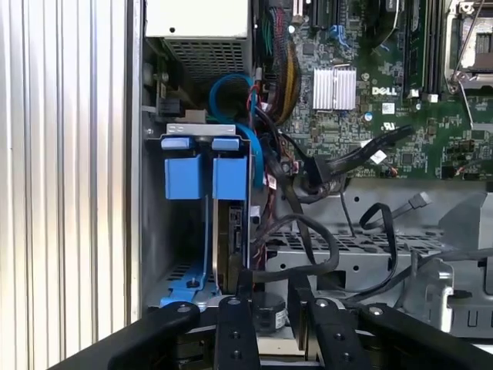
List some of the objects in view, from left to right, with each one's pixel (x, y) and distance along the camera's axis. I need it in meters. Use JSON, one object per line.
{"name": "silver heat sink", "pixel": [212, 38], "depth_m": 0.181}
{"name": "blue flat cable", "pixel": [256, 147], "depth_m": 0.234}
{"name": "black cable", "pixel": [259, 112], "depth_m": 0.247}
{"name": "black cable", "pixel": [274, 166], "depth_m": 0.228}
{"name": "black cable", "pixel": [323, 193], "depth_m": 0.319}
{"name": "silver heat sink", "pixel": [334, 89], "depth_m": 0.312}
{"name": "black cable", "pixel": [356, 159], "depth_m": 0.321}
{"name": "black cable", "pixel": [388, 223], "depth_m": 0.257}
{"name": "black cable", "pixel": [420, 200], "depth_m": 0.318}
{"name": "green motherboard", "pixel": [452, 139], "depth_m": 0.321}
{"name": "black cable", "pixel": [479, 254], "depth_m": 0.211}

